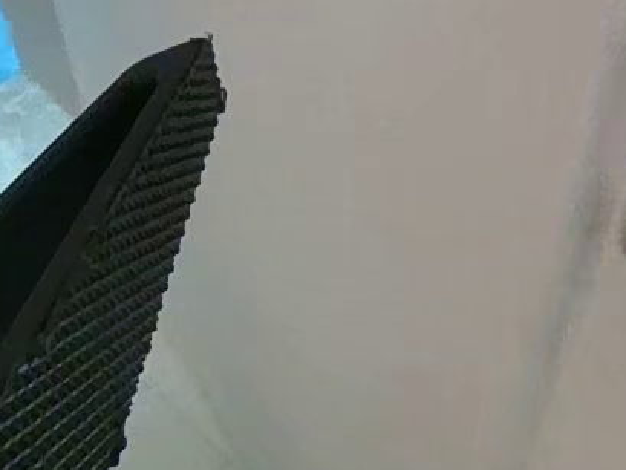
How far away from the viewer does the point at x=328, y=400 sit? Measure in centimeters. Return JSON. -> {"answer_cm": 62.0}
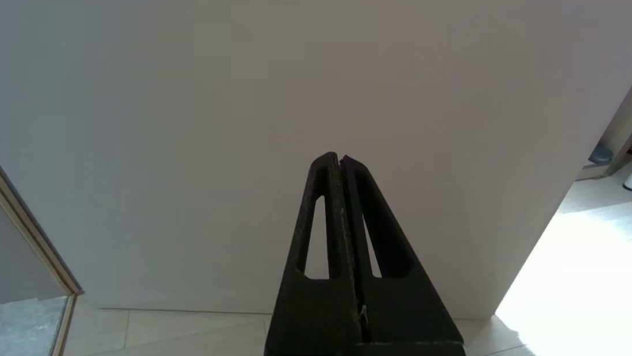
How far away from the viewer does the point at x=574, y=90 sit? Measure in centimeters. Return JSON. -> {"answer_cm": 50.8}
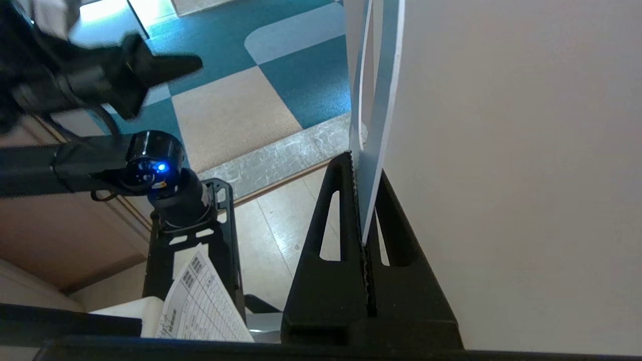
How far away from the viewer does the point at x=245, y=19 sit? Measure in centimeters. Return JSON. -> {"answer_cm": 241.4}
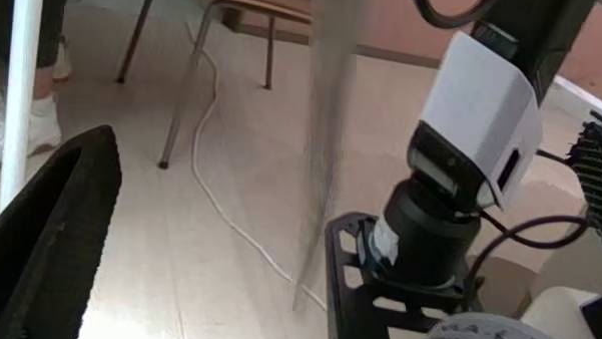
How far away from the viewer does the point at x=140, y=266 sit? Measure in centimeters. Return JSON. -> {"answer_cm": 125.6}
